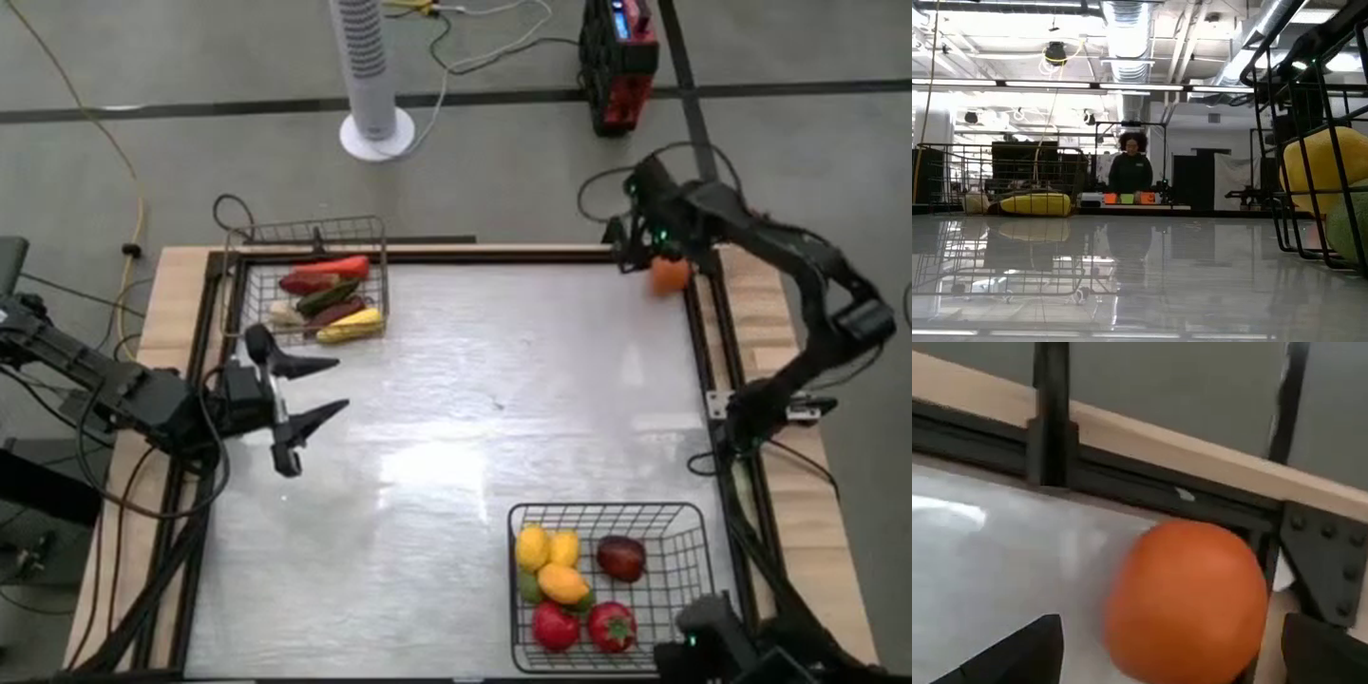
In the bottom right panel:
Query: Does reaching the corner bracket at (1325, 568) mean moving the hand left or right?
Result: right
Query: Does reaching the dark frame rail at (1048, 423) mean moving the hand left or right?
Result: left
Query: What is the up/down distance the TCP must travel in the tool frame to align with the dark frame rail at (1048, 423), in millimetres?
Result: up by 50
